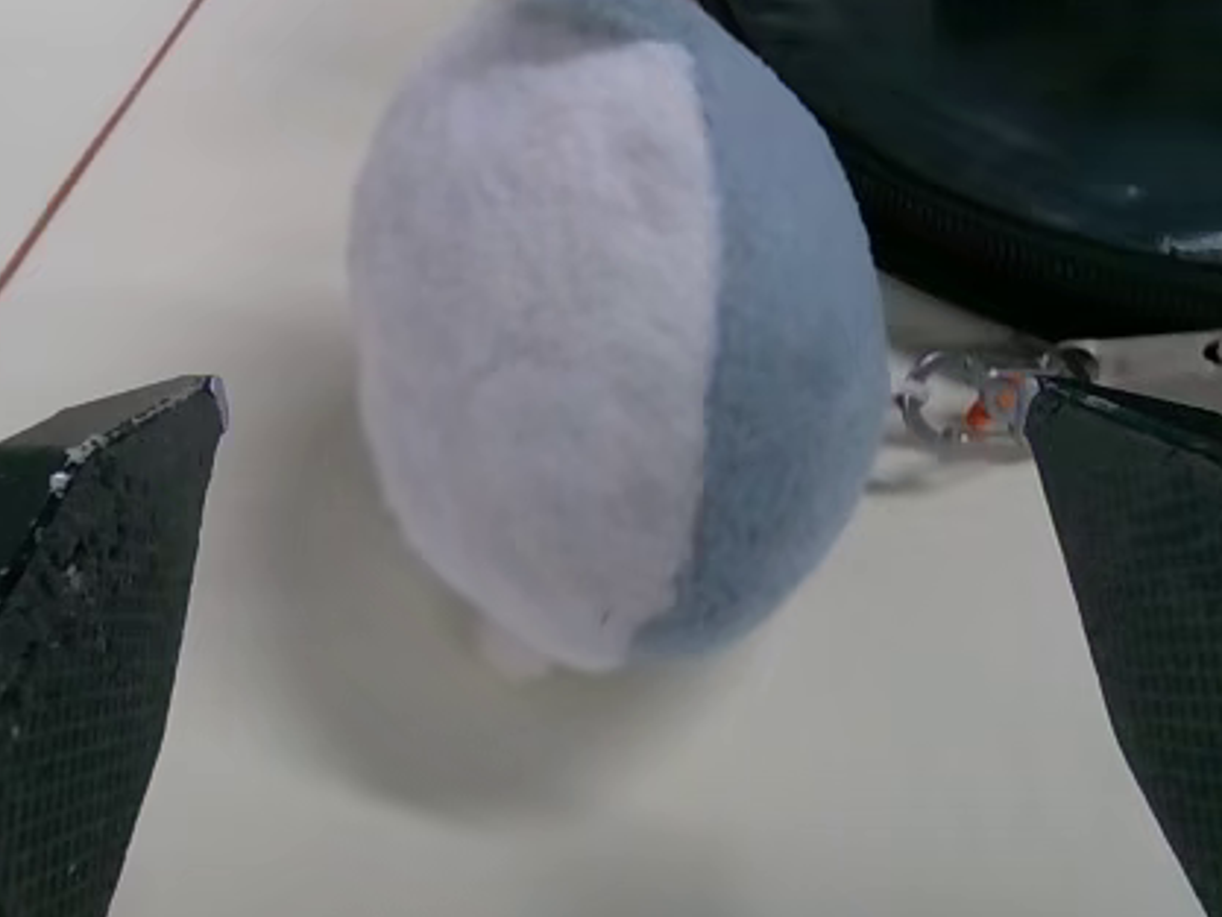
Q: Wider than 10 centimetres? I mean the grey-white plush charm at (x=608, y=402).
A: No.
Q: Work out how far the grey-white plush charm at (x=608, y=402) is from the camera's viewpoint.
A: Its depth is about 4.6 inches.
